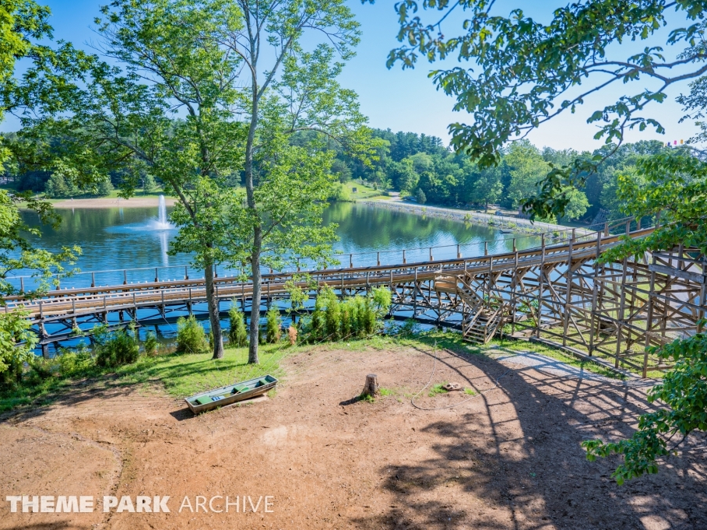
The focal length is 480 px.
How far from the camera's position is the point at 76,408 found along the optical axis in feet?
37.5

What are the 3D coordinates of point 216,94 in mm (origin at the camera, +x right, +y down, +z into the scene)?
(-3974, -4944, 14060)

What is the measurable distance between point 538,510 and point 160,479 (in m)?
6.14

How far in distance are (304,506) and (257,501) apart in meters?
0.76

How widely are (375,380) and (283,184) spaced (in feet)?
20.3

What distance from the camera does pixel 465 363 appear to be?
1406 centimetres

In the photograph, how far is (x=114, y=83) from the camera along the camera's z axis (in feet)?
43.3

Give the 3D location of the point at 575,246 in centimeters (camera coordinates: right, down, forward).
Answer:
(808, -68, 1711)

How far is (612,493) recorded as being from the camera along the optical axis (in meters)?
7.41

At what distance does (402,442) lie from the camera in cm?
938

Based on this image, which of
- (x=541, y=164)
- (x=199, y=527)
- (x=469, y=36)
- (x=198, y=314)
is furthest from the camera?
(x=541, y=164)

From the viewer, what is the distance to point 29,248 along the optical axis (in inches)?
446

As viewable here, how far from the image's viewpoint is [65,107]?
12595mm

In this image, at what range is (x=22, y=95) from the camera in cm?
1138

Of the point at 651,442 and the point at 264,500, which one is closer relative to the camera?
the point at 651,442

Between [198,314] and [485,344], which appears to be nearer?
[485,344]

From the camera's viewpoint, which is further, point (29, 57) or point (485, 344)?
point (485, 344)

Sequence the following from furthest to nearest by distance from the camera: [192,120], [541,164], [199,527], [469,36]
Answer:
[541,164]
[192,120]
[199,527]
[469,36]

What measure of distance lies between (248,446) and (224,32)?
11060 mm

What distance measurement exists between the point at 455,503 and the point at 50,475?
22.2 ft

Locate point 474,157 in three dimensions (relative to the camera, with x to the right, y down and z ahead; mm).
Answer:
(1218, -1079, 4770)

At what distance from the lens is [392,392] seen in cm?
1192

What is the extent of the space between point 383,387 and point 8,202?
9230 mm
